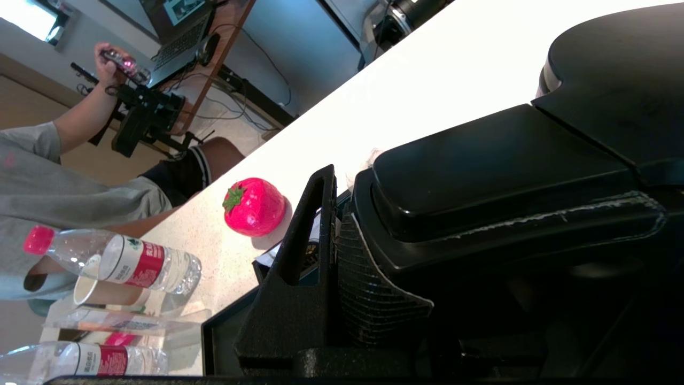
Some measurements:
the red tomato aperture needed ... 8.0 centimeters
